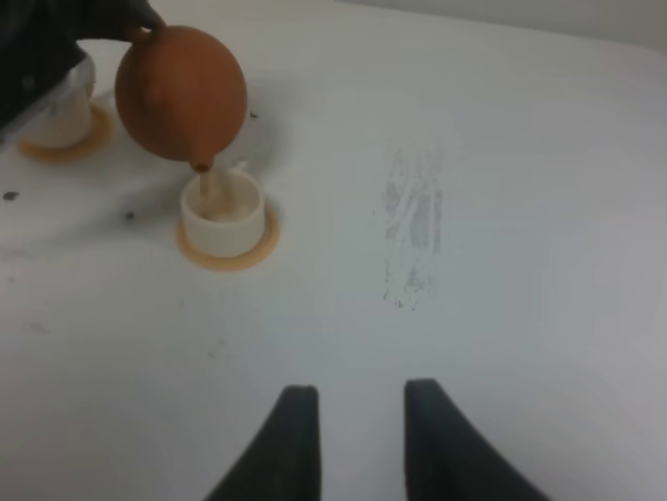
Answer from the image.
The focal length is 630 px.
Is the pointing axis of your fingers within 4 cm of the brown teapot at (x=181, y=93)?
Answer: No
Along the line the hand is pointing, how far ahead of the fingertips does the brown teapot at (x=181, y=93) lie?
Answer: Still 0.280 m.
